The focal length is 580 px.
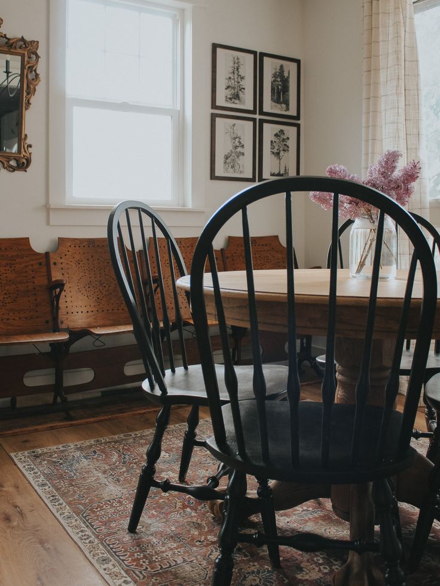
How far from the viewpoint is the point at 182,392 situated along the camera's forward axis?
5.34 ft

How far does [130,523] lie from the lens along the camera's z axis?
5.91 ft

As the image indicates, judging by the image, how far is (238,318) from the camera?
139 cm

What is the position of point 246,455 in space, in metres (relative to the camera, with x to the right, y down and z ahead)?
(0.05, 0.32, 1.13)

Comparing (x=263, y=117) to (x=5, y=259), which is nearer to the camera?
(x=5, y=259)

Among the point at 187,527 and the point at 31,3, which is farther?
the point at 31,3

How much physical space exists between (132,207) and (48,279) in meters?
1.63

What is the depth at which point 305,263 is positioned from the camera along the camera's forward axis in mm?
4602

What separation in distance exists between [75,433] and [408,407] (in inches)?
80.2

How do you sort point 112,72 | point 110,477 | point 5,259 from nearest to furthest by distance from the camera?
point 110,477 → point 5,259 → point 112,72

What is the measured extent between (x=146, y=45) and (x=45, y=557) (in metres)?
3.27

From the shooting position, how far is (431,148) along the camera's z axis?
11.6 ft

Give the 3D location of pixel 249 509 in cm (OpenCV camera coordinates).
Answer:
(9, 64, 171)

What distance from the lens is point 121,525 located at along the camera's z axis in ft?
6.09

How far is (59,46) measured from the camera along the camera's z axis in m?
3.44

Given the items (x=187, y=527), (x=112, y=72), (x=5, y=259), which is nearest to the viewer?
(x=187, y=527)

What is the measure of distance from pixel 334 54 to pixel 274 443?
3723 millimetres

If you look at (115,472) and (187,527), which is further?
(115,472)

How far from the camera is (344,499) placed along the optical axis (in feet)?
5.51

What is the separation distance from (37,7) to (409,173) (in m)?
2.69

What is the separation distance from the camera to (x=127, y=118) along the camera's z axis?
12.5 feet

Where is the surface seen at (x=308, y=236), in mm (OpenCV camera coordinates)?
(690, -440, 4555)

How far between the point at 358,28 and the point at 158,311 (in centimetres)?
237
